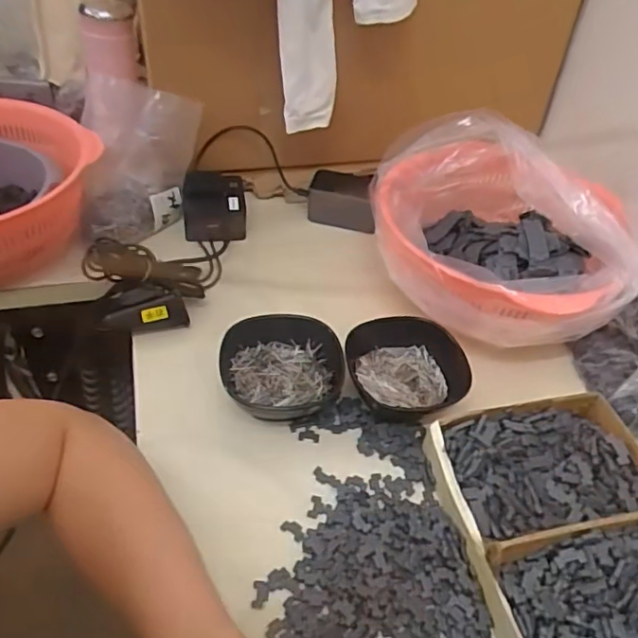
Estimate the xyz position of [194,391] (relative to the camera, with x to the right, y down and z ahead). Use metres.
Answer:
(-0.114, 0.066, 0.537)

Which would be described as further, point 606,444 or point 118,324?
point 118,324

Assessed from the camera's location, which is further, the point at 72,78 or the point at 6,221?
the point at 72,78

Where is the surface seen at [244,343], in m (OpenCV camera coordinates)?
(-0.069, 0.022, 0.546)

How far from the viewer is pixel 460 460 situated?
1.524 ft

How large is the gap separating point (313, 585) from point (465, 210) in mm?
447

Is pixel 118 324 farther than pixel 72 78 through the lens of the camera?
No

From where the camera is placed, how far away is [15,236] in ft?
1.743

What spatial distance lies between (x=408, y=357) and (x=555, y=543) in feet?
0.684

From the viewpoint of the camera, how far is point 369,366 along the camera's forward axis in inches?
21.45

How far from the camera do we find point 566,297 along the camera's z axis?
504 mm

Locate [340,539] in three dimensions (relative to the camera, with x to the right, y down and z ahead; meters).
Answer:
(0.016, 0.166, 0.441)

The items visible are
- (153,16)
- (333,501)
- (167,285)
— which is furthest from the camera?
(153,16)

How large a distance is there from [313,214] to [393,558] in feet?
1.409

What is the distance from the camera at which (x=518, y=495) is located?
0.455m

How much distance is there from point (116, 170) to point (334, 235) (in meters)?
0.266

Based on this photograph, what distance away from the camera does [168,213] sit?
684 millimetres

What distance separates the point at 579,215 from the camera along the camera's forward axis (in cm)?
56.7

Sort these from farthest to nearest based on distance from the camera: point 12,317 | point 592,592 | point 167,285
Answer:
point 12,317 > point 167,285 > point 592,592

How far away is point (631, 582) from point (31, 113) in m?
0.719

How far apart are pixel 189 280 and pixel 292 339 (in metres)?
0.128

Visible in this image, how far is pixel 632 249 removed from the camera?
1.779ft

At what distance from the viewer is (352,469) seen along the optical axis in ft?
1.605
